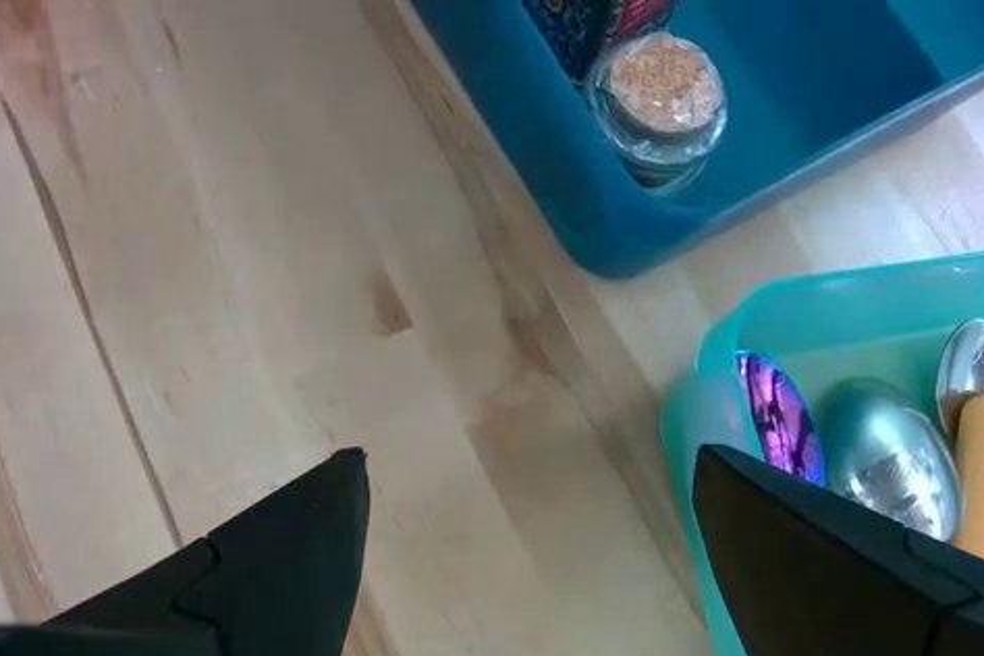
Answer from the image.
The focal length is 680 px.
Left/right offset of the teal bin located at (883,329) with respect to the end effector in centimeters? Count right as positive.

11.7

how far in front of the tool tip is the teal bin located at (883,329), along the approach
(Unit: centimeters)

11.1

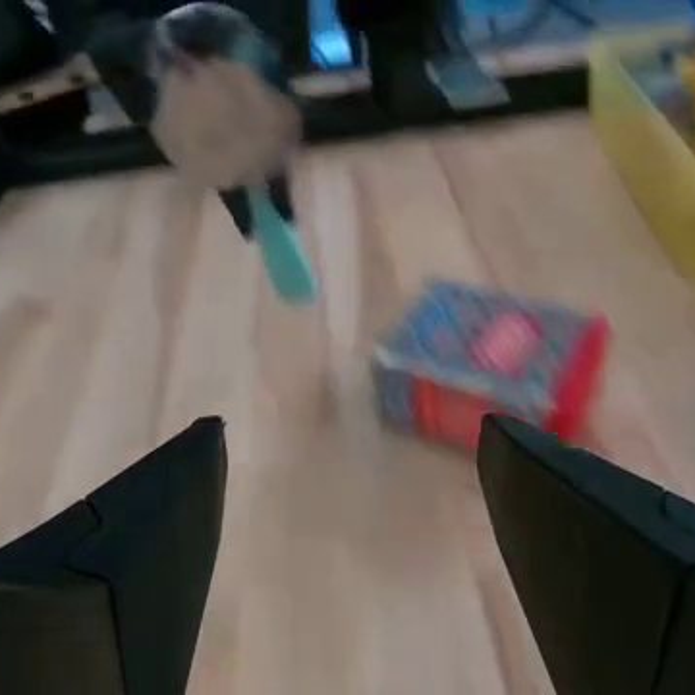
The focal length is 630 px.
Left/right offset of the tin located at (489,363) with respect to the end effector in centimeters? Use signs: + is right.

6.2

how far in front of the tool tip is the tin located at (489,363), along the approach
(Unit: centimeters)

13.5

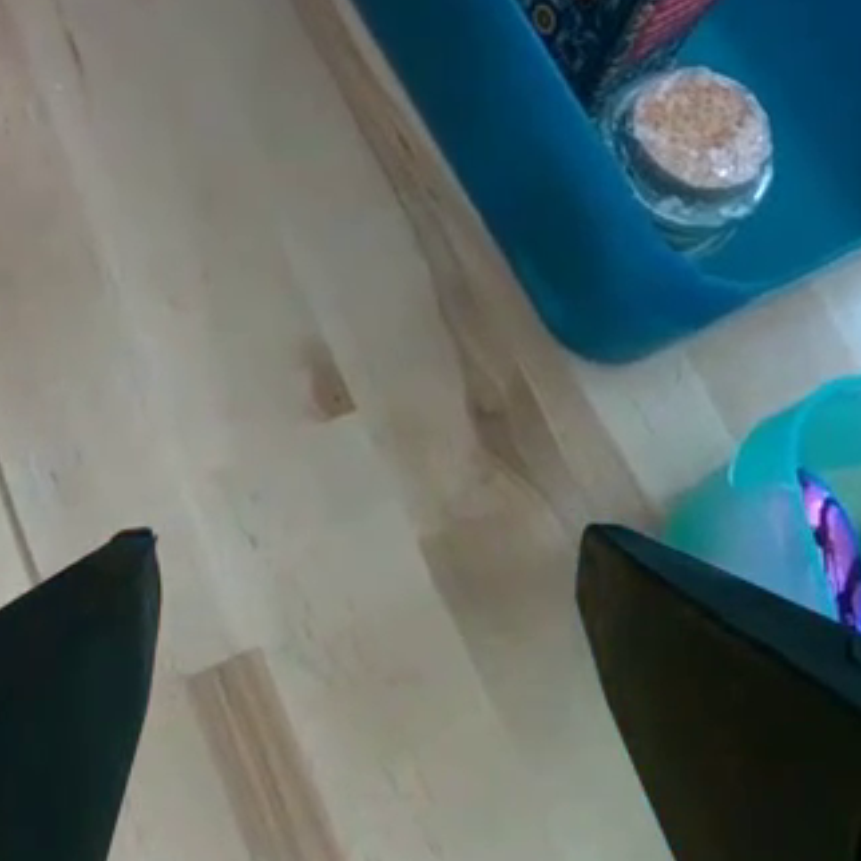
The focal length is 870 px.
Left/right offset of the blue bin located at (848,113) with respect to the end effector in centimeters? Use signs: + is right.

15.0

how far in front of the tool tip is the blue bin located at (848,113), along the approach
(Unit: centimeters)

17.8

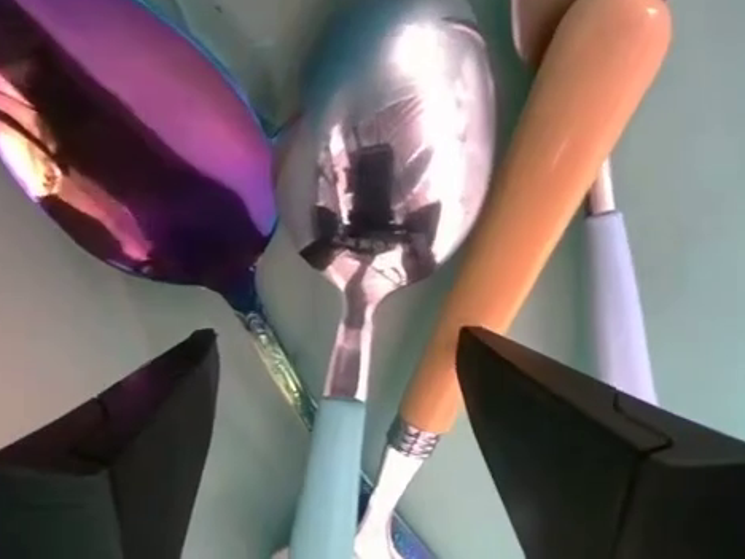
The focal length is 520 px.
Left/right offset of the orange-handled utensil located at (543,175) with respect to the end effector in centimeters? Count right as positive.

3.6

